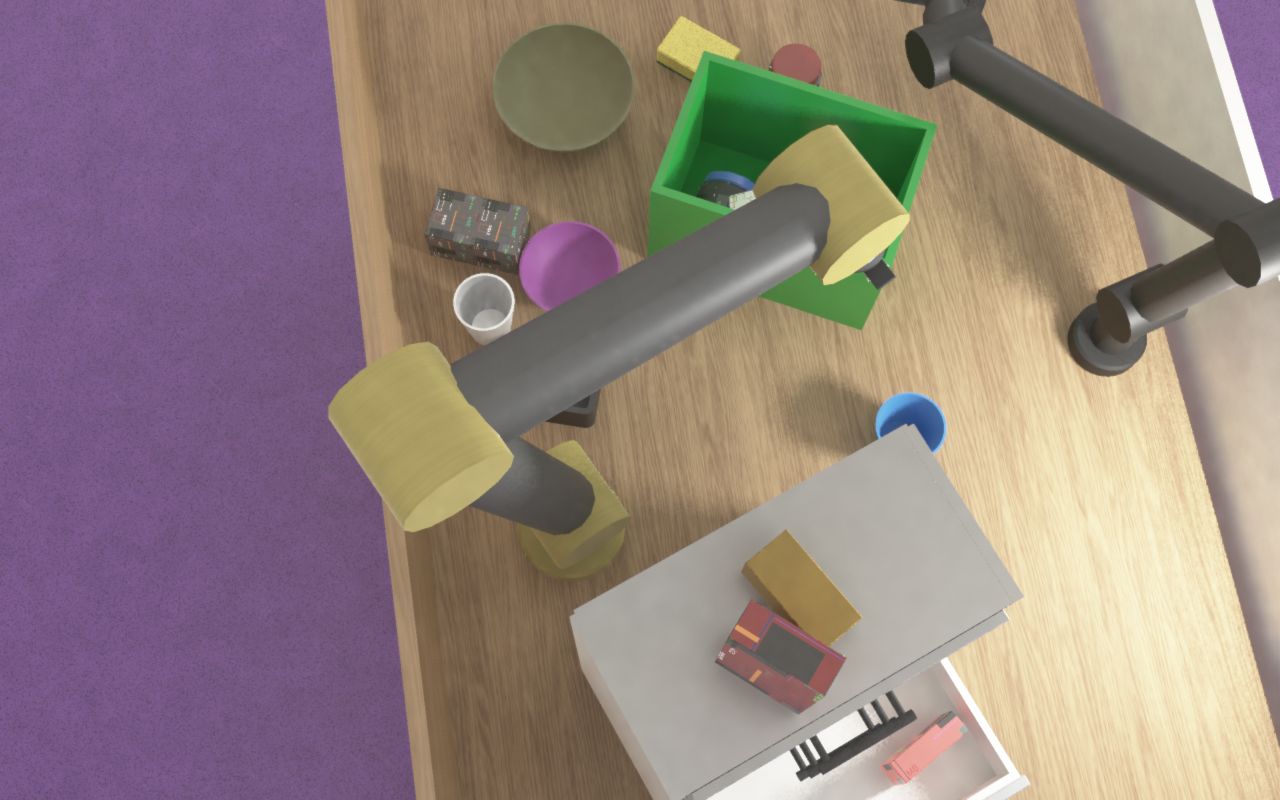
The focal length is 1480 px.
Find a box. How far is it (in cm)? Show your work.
Position in the image: (923, 748)
Edge pixels: (889, 777), (957, 719)
Size in the image = √((957 − 889)² + (777 − 719)²) = 89 px
Actual size ≈ 10.0 cm
Depth = focal length × actual size ÷ size in the image = 1480 × 10.0 ÷ 89 = 166.3 cm
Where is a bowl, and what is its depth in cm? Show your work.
Position in the image: (566, 262)
Edge pixels: (521, 282), (606, 237)
Size in the image = √((606 − 521)² + (282 − 237)²) = 96 px
Actual size ≈ 12.7 cm
Depth = focal length × actual size ÷ size in the image = 1480 × 12.7 ÷ 96 = 195.8 cm
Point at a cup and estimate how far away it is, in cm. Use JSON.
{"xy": [485, 307], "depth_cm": 194.2}
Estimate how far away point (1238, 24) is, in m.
3.099
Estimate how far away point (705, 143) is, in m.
2.021
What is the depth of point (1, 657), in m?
2.698
